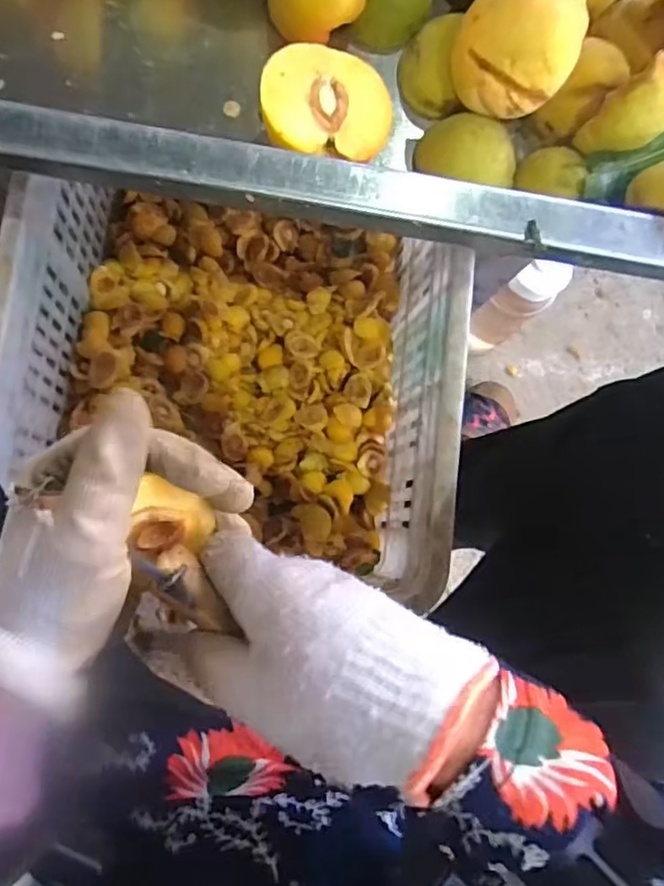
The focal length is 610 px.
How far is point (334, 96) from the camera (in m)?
0.323
